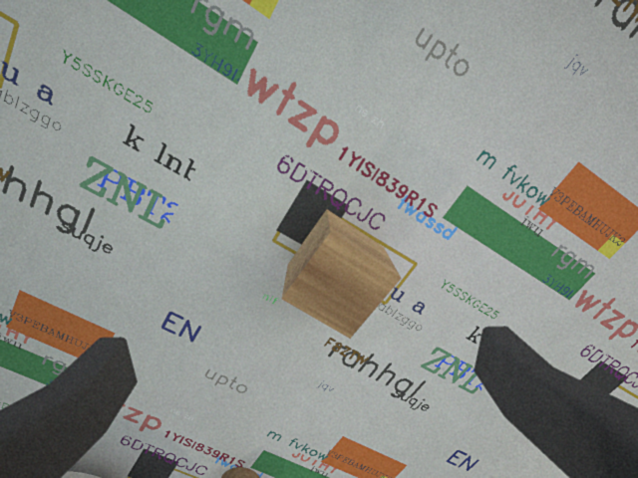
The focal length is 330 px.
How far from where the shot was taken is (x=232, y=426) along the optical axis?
8.68 inches

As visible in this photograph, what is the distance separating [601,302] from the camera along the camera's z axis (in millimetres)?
193

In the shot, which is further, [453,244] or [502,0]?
[453,244]

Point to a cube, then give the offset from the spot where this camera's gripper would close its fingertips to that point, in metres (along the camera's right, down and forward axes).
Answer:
(339,275), offset (0.012, -0.018, 0.047)

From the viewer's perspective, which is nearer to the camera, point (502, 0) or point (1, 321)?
point (502, 0)

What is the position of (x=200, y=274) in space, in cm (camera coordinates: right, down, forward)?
(-6.6, 2.0, 18.2)

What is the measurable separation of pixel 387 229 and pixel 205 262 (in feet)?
0.331

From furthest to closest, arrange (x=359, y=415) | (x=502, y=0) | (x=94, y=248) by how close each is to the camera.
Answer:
(x=359, y=415), (x=94, y=248), (x=502, y=0)

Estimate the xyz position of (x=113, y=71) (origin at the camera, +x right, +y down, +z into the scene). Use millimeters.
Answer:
(-93, -76, 148)

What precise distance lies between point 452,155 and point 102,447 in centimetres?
29.1

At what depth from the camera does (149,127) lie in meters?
0.156

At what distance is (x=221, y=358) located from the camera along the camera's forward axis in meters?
0.202

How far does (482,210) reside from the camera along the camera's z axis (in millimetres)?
173

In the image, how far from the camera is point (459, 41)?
0.481 ft

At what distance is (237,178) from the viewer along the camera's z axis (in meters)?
0.165

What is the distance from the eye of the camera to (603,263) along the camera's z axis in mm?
184

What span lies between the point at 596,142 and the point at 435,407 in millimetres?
180

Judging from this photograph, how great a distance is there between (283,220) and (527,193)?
128 millimetres
